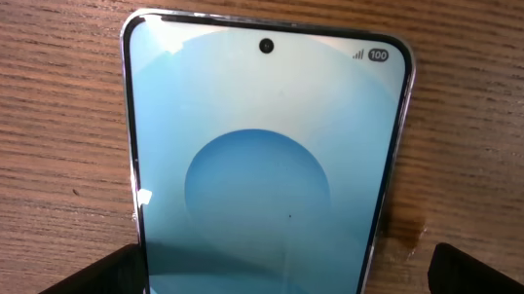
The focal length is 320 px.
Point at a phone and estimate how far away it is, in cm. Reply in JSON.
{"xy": [268, 99], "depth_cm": 8.5}
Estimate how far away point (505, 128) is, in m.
0.090
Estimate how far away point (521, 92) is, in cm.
8.7
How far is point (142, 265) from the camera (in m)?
0.095
